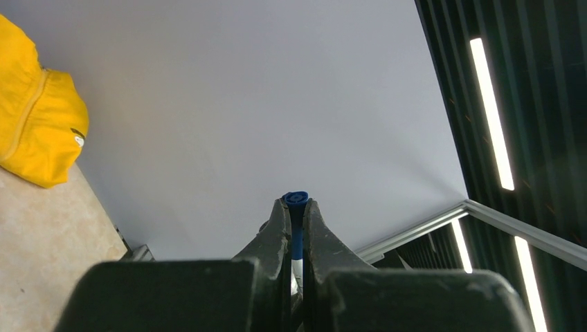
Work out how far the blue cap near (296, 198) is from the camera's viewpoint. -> 140 mm
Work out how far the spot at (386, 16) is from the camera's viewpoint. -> 785 mm
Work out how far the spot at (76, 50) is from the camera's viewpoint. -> 691 mm
